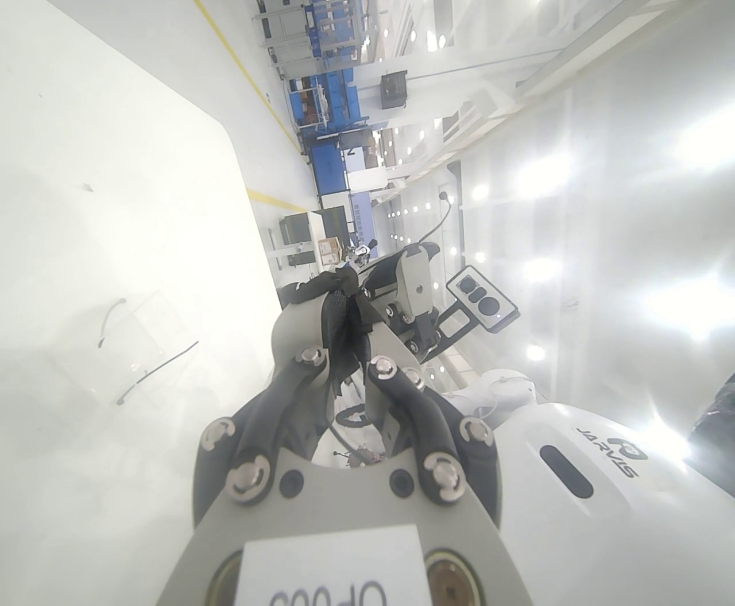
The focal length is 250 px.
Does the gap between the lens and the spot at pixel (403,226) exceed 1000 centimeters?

No.

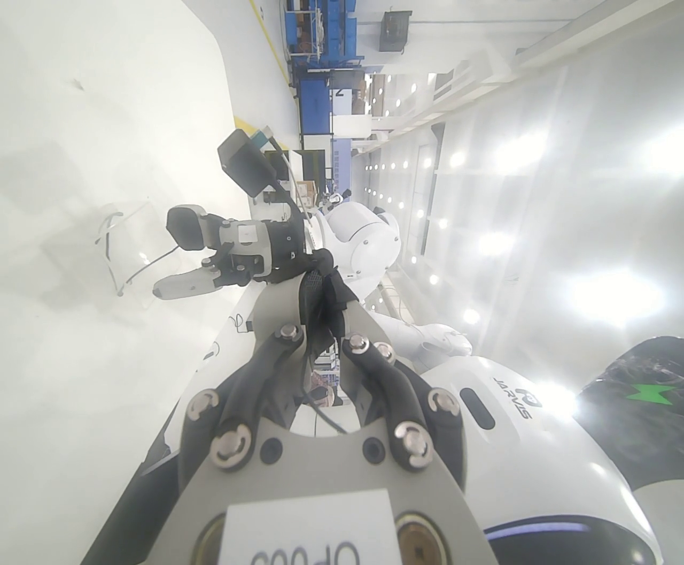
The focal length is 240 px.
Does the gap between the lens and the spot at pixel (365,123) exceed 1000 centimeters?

No.

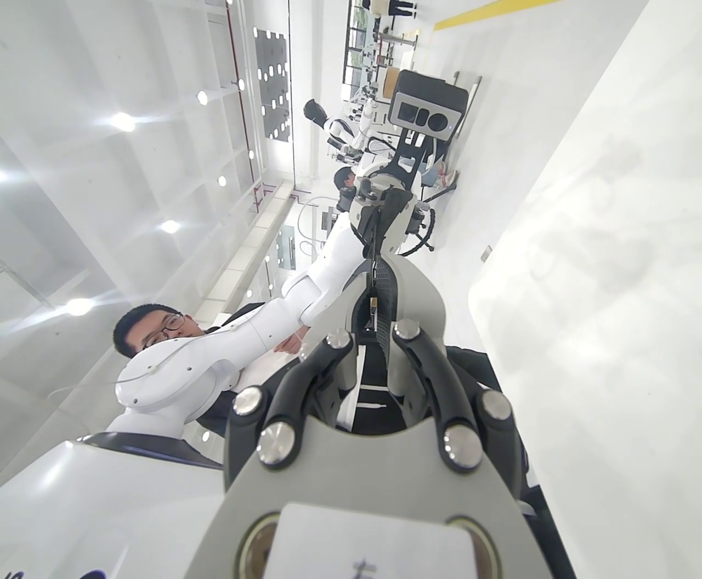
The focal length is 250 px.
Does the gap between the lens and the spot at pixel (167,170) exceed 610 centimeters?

No.

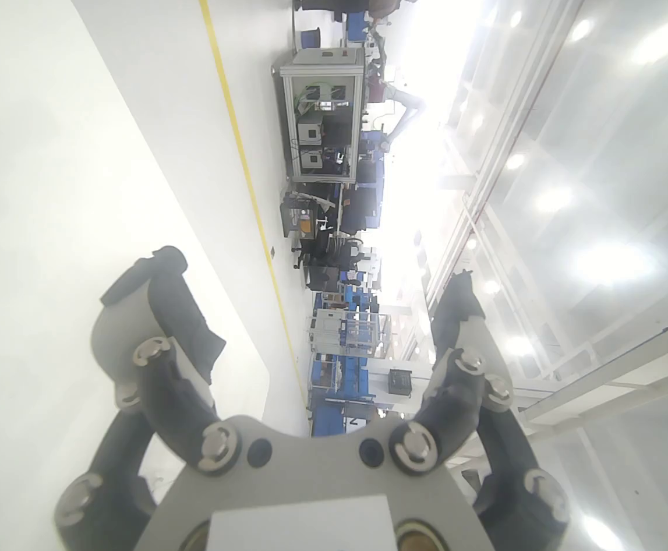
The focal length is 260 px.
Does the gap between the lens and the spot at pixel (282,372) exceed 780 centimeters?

No.

